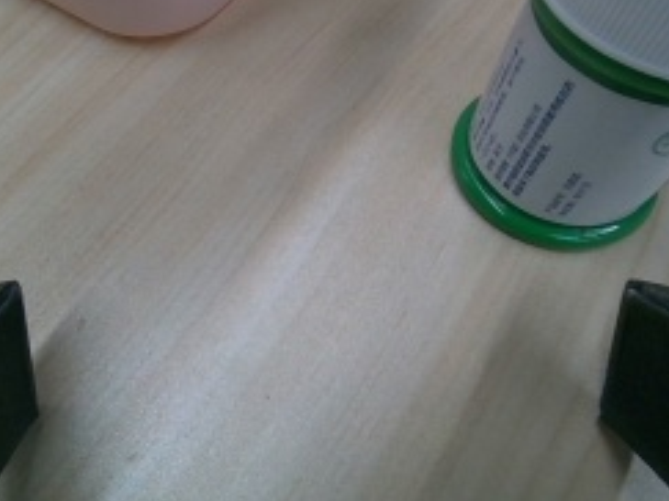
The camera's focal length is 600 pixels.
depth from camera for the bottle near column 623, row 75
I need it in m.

0.084 m

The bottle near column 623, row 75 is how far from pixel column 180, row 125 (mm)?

79 mm

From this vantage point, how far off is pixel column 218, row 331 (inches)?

4.0 in

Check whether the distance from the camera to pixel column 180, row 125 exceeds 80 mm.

Yes

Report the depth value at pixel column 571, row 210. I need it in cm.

11.1 cm

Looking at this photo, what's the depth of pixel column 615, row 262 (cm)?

11.8 cm

